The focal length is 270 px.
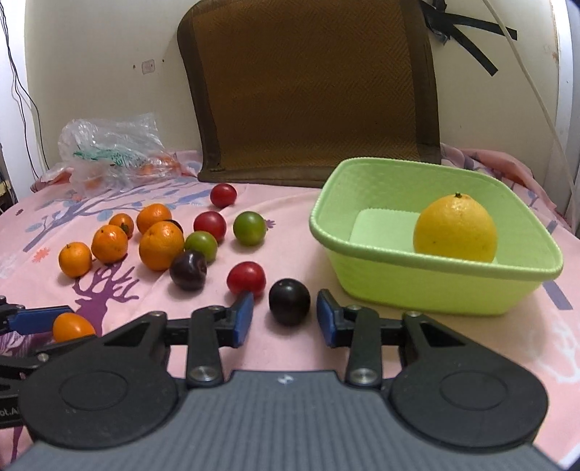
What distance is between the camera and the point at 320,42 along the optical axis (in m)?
0.31

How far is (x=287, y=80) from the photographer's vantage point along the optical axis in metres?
0.36

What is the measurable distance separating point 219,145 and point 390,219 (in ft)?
1.06

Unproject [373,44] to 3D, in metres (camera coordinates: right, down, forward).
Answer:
(0.126, -0.261, 0.293)

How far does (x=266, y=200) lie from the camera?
0.31 meters

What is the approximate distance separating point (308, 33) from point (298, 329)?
37.6 cm

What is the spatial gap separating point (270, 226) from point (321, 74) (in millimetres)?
244

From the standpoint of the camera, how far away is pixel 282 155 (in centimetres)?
40.9

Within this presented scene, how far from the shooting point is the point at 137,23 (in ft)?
1.15

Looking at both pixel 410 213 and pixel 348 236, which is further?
pixel 410 213

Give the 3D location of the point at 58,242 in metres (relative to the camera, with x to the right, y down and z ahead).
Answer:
(-0.297, 0.015, 0.266)

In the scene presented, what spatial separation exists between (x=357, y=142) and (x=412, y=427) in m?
0.39

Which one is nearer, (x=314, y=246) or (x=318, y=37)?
(x=314, y=246)

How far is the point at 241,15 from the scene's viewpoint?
31.2cm

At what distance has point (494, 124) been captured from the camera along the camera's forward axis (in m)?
0.31

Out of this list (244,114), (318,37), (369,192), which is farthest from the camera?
(244,114)

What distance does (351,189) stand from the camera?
0.25m

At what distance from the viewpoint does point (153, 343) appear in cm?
6.9

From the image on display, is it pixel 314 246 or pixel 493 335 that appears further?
pixel 314 246

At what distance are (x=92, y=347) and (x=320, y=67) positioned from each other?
0.40 metres

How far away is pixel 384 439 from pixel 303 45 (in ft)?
1.37

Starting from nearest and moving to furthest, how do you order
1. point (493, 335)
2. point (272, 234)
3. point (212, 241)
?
point (493, 335) < point (212, 241) < point (272, 234)

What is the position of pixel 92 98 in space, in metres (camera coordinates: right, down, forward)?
(-0.451, -0.316, 0.462)
